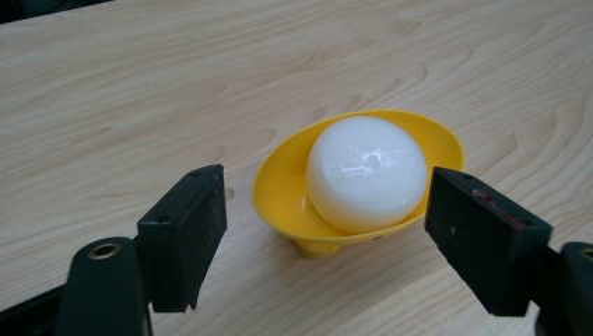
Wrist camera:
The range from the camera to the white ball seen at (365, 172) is 15.7 centimetres.
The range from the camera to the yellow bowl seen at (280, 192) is 17.8 centimetres.
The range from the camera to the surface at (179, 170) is 22.6 centimetres.
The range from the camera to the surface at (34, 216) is 20.2 centimetres.
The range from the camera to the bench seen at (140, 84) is 26.7 centimetres.
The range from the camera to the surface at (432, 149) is 19.1 centimetres.
